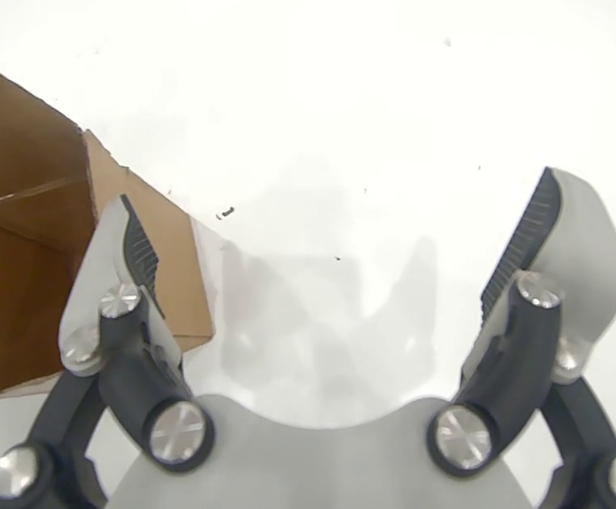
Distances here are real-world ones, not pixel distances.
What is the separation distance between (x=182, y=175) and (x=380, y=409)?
7.33 inches

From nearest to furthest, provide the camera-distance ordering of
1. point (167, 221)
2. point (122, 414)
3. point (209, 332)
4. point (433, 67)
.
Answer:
point (122, 414) → point (167, 221) → point (209, 332) → point (433, 67)

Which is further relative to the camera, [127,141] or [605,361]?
[127,141]

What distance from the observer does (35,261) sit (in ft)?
0.669

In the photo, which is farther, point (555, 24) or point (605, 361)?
point (555, 24)

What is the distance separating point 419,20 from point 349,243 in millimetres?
191

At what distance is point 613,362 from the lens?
0.223 m

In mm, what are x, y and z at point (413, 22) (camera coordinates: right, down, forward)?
(87, -182, 275)

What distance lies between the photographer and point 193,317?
0.210 meters

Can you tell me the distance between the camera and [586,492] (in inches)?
2.80

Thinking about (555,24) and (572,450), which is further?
(555,24)

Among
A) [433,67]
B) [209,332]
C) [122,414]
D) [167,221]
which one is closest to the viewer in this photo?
[122,414]

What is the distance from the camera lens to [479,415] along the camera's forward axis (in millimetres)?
68

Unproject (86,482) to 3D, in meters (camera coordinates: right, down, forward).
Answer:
(-0.042, 0.043, 0.080)

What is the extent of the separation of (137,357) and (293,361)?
0.160 m

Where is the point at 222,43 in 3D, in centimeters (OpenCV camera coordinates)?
(-6.5, -16.6, 28.0)

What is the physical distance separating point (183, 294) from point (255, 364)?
6.2 centimetres

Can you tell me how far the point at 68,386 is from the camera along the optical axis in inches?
3.40

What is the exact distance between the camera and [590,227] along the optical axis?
7.6cm

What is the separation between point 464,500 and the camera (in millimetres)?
58

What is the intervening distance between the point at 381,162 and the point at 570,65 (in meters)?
0.166

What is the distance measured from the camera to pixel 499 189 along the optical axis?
0.245 meters

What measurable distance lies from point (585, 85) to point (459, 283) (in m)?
0.180
